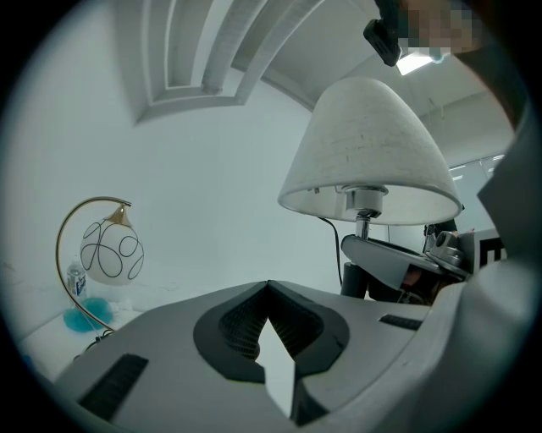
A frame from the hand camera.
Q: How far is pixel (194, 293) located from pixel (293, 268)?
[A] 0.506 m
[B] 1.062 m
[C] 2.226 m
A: [A]
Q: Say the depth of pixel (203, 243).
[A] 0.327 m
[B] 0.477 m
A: [B]
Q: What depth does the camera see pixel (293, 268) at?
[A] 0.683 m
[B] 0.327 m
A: [A]
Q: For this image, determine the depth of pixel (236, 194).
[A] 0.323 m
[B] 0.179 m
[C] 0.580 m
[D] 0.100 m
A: [C]
